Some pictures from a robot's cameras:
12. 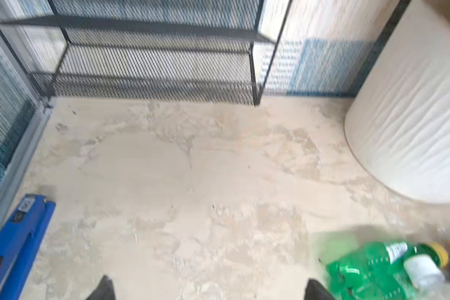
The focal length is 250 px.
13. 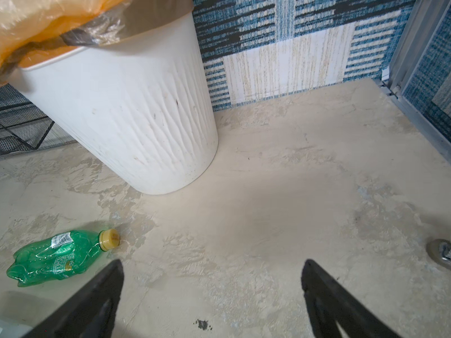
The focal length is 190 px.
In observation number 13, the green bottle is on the left.
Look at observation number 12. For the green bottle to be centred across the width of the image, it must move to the left.
